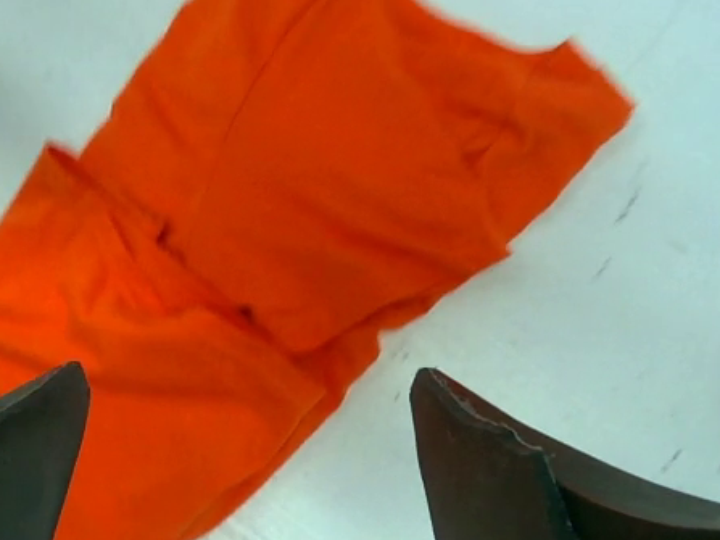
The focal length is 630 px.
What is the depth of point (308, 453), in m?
0.35
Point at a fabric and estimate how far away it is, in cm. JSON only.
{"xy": [322, 153], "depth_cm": 34.7}
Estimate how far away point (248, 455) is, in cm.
33.1
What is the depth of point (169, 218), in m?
0.36
